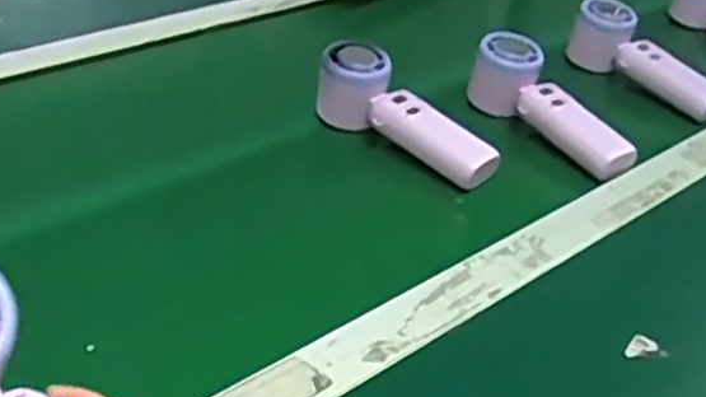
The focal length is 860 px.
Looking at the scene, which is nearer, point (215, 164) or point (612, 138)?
point (612, 138)

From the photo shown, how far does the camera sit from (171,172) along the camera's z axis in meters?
0.902

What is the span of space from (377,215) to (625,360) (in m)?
0.351

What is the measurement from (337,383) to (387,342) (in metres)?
0.043

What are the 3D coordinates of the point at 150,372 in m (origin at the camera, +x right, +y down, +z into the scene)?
(-0.216, 0.186, 0.916)

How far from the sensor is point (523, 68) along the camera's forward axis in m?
0.710

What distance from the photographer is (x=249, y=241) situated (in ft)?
2.898

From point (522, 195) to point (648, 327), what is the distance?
218 mm

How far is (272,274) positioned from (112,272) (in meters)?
0.178

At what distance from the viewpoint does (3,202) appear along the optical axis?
928 mm

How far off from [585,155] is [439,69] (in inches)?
19.20

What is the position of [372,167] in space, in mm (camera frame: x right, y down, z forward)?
(18, -29, 807)

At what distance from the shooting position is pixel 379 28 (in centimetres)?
110.9

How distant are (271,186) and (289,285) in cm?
10.4

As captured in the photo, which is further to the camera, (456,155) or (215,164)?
(215,164)

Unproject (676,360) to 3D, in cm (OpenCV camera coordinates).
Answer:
(19.3, 9.7, 50.3)

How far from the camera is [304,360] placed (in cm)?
48.0

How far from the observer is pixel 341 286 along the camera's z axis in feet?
2.807

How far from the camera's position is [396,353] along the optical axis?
49.3 cm

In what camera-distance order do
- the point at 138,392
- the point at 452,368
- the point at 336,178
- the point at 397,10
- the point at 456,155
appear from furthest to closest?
the point at 397,10 → the point at 138,392 → the point at 336,178 → the point at 456,155 → the point at 452,368

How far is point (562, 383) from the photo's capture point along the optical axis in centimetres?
47.7

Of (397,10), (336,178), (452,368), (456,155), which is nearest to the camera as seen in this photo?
(452,368)

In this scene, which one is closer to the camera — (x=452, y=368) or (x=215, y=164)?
(x=452, y=368)
